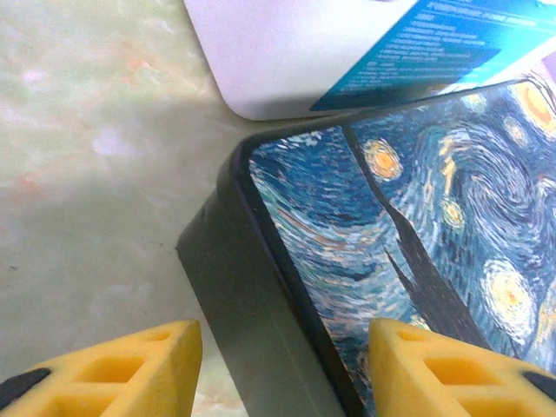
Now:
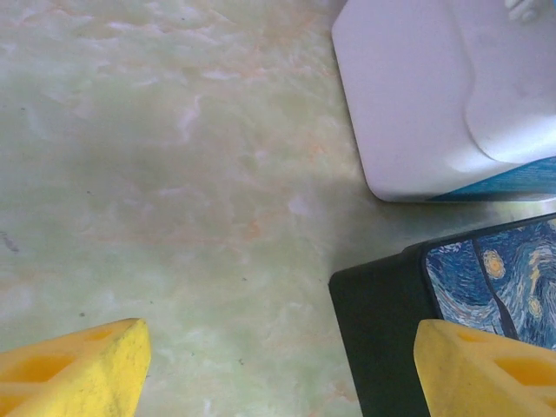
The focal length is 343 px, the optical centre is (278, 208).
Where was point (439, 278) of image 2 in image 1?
[278, 190]
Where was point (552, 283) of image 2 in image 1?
[474, 177]
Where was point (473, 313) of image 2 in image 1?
[349, 239]
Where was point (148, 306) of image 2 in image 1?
out of view
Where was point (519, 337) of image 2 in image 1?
[432, 262]
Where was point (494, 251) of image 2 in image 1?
[382, 141]
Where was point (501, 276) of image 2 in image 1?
[397, 176]
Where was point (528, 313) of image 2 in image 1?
[444, 223]
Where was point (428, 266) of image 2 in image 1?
[255, 172]
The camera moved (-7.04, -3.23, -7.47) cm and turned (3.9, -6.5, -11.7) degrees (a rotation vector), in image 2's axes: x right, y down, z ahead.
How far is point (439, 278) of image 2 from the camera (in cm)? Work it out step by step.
Match in image 1: (278, 190)
Lens distortion: small
Corrected for the turn = (278, 190) rotated by (-3.9, 6.5, 11.7) degrees = (318, 218)
Shift in x = 318 - 439 = -121 px
Pixels from centre = 318 - 278 = 40 px
Depth = (focal length × move right - pixels from centre × move ahead) / shift = (343 × (-7.04) - 40 × (-7.47)) / (-121) = (-2414.72 - (-298.8)) / (-121) = -2115.92 / (-121) = 17.5 cm
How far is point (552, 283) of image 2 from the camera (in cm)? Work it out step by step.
Match in image 1: (474, 177)
Lens distortion: small
Corrected for the turn = (474, 177) rotated by (-3.9, 6.5, 11.7) degrees = (529, 246)
Shift in y = 246 - 283 = -37 px
Pixels from centre = 246 - 208 = 38 px
Depth = (focal length × move down - pixels from centre × move ahead) / shift = (343 × (-3.23) - 38 × (-7.47)) / (-37) = (-1107.89 - (-283.86)) / (-37) = -824.03 / (-37) = 22.3 cm
